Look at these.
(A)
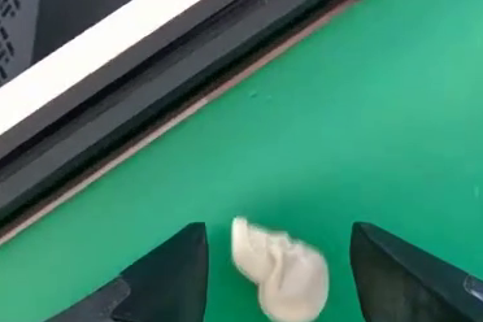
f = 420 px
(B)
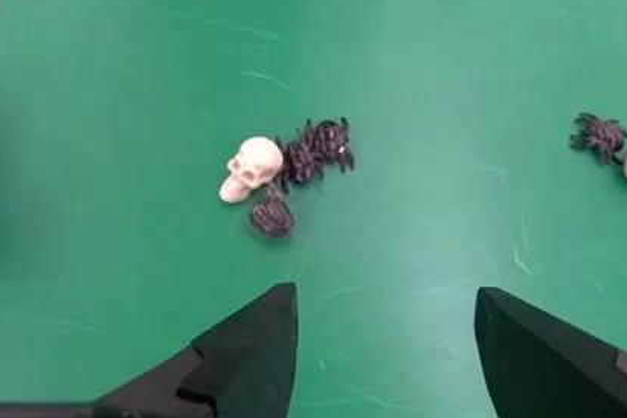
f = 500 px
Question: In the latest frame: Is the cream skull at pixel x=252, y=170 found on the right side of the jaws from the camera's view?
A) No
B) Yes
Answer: A) No

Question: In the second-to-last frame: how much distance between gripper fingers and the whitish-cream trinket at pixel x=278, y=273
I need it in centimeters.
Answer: 1.3cm

